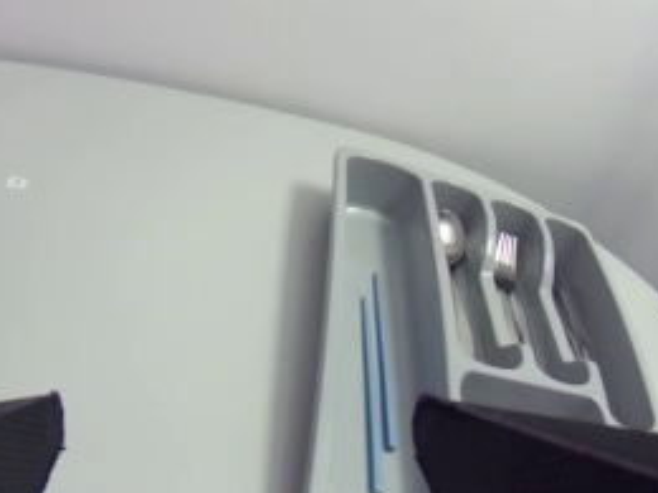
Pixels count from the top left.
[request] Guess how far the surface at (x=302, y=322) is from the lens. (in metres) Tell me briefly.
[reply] Estimated at 0.423 m.
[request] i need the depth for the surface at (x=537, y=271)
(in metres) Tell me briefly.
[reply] Somewhere near 0.525 m.
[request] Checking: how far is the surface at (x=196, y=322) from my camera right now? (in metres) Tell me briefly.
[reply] The surface at (x=196, y=322) sits about 0.388 m away.
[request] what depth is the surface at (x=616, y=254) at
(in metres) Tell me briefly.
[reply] It's about 0.912 m away.
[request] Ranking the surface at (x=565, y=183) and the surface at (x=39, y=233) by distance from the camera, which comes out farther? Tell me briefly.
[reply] The more distant is the surface at (x=565, y=183).
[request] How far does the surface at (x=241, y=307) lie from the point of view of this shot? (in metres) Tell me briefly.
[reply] About 0.414 m from the camera.
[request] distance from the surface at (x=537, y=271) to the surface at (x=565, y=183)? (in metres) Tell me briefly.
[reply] I get 0.357 m.
